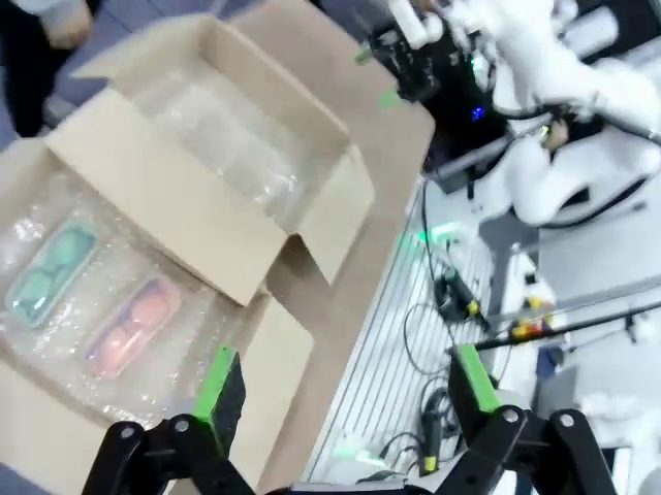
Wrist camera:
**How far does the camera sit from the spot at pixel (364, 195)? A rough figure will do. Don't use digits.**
Sixty-seven centimetres.

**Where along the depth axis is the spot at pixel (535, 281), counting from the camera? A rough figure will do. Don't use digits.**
One hundred forty-three centimetres.

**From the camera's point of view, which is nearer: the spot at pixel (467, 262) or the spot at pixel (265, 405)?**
The spot at pixel (265, 405).

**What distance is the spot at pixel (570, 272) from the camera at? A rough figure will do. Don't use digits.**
Two hundred fifty-four centimetres.

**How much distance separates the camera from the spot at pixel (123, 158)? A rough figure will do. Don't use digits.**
Forty-four centimetres.

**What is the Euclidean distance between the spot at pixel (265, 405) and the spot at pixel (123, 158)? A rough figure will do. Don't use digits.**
Thirty-eight centimetres.

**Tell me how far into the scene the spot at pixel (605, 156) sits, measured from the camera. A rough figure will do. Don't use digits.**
Sixty-nine centimetres.

